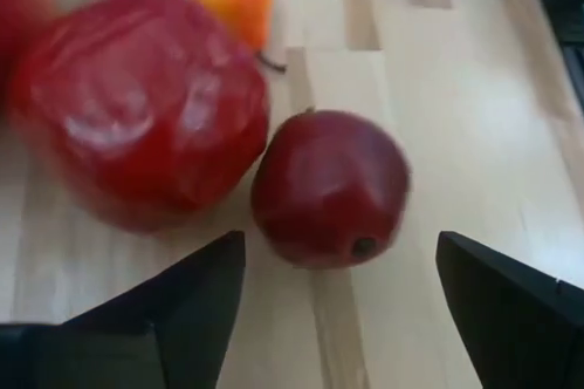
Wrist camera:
Which one is the hand closer to, the small dark red fruit at (329, 190) or the larger red fruit at (137, 101)?
The small dark red fruit.
